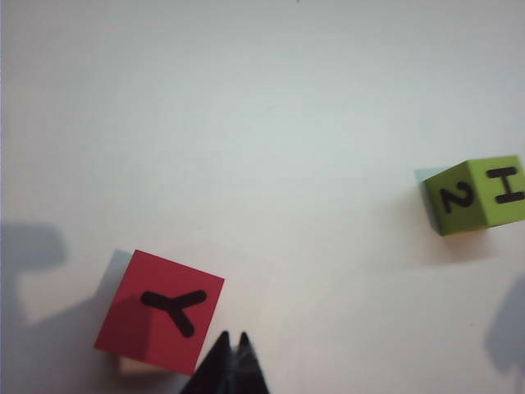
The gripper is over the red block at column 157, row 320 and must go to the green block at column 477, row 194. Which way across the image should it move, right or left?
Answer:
right
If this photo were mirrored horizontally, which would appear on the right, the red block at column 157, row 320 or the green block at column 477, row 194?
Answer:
the red block
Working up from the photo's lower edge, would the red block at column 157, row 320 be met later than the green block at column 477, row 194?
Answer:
no
